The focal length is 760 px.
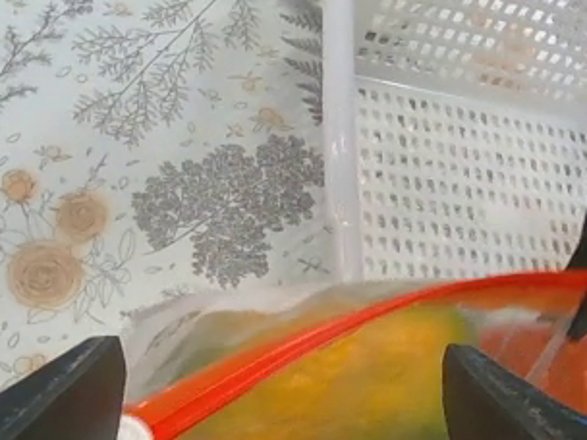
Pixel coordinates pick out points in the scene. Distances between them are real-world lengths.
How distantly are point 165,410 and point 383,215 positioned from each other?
35.7 centimetres

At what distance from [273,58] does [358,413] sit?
0.369 m

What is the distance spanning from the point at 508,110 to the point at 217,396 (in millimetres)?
466

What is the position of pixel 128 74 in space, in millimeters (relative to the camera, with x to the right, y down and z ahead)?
(-104, -91, 483)

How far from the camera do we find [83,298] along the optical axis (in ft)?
1.362

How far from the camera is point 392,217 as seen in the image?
50.1cm

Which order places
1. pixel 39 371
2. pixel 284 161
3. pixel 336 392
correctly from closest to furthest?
pixel 39 371
pixel 336 392
pixel 284 161

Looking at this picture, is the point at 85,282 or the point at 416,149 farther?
the point at 416,149

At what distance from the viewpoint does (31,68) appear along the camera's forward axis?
46.4 centimetres

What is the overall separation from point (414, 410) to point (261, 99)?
33.9cm

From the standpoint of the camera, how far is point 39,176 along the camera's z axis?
1.432 ft

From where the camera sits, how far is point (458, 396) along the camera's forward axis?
0.134m

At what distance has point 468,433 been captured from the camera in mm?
127

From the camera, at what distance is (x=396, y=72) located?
0.540 meters

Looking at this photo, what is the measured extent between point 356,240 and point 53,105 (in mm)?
212

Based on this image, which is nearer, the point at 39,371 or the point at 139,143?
the point at 39,371

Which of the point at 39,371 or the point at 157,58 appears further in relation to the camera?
the point at 157,58

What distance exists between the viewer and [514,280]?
200 mm

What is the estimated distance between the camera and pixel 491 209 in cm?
52.8

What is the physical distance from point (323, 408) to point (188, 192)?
0.949ft

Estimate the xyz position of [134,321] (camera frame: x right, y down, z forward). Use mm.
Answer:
(-86, 55, 406)

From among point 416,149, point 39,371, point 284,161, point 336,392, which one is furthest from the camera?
point 416,149

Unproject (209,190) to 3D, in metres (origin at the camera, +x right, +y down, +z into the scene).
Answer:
(-0.051, -0.018, 0.467)
